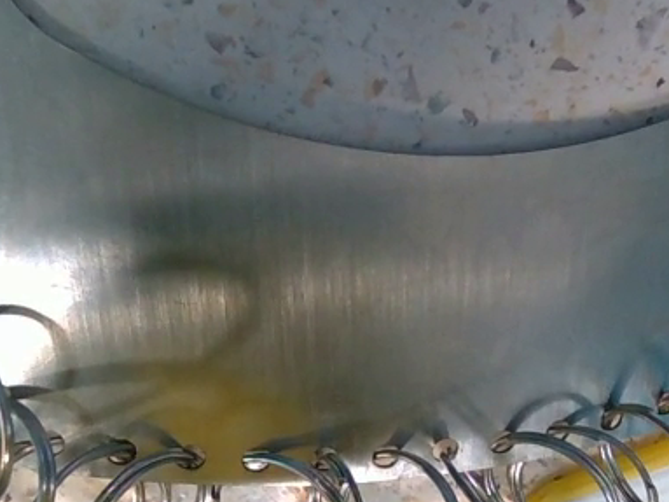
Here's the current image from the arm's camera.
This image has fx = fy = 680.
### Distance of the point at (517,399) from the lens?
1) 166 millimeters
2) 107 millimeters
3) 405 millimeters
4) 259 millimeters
2)

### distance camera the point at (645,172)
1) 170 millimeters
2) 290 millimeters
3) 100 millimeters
3)

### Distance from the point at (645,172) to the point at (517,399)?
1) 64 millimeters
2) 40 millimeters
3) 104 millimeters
2)

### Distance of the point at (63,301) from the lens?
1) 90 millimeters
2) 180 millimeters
1)

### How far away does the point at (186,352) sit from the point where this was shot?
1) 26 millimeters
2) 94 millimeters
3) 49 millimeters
2)

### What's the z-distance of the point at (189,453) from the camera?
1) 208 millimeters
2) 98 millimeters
2)

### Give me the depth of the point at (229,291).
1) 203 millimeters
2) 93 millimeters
2)

